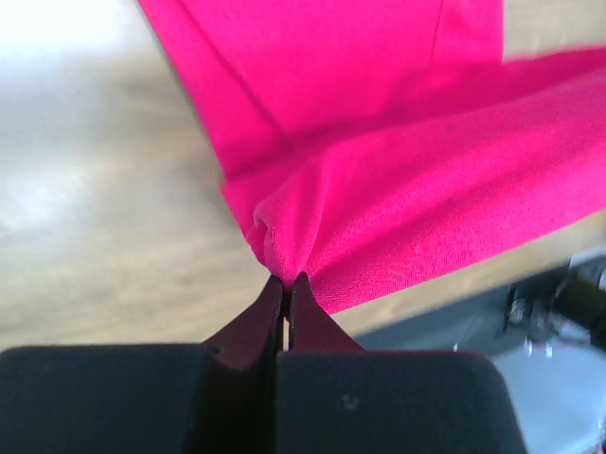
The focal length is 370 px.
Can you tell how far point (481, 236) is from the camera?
It's roughly 0.158m from the lens.
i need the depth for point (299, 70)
I'd say 0.250m.
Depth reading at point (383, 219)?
The depth is 0.158m.
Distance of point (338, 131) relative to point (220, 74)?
Just about 0.092m.
